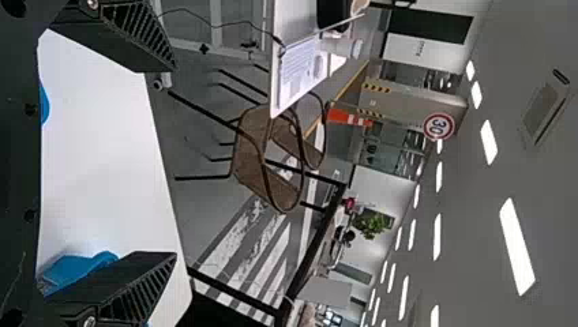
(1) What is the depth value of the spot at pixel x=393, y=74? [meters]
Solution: Along the camera's viewing axis, the spot at pixel x=393, y=74 is 9.609 m out.
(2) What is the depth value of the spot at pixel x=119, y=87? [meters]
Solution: Along the camera's viewing axis, the spot at pixel x=119, y=87 is 0.449 m out.
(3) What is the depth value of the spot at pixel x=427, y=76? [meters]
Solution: Along the camera's viewing axis, the spot at pixel x=427, y=76 is 9.228 m out.
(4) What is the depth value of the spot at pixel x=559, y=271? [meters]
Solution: Along the camera's viewing axis, the spot at pixel x=559, y=271 is 2.448 m out.
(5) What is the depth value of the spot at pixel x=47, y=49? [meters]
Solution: Along the camera's viewing axis, the spot at pixel x=47, y=49 is 0.345 m out.
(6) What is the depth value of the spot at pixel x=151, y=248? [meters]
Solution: Along the camera's viewing axis, the spot at pixel x=151, y=248 is 0.633 m out.
